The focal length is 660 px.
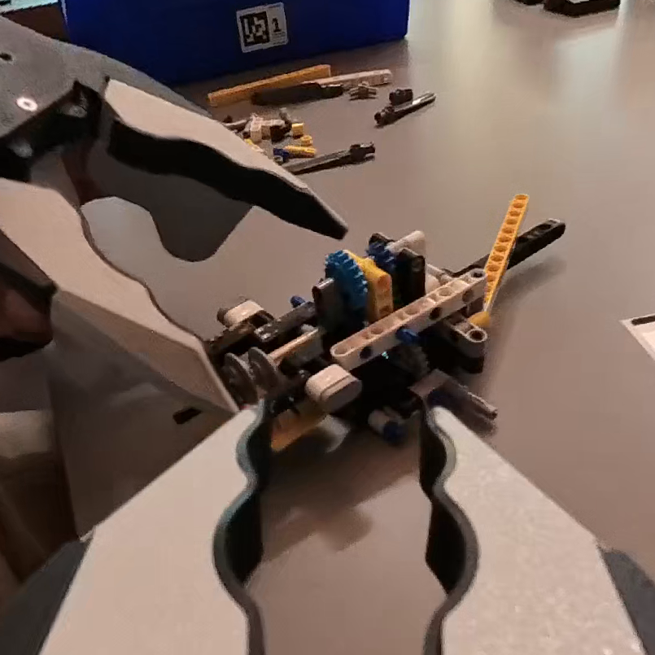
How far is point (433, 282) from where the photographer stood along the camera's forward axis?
257mm

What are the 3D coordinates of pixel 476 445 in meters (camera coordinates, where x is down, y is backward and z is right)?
(0.022, -0.114, 0.027)

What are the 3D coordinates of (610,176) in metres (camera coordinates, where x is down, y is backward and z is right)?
(-0.081, -0.403, 0.165)

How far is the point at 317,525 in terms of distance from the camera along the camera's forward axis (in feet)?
0.71

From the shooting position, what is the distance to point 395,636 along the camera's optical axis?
0.18 meters

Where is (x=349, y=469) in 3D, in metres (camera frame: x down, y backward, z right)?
(0.055, -0.238, 0.008)

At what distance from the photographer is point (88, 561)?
0.09 meters

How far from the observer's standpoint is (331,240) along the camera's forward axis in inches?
14.79

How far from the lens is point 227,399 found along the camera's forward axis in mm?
210

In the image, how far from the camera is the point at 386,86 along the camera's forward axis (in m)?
0.56

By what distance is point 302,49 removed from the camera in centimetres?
63.2

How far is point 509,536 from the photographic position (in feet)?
0.29
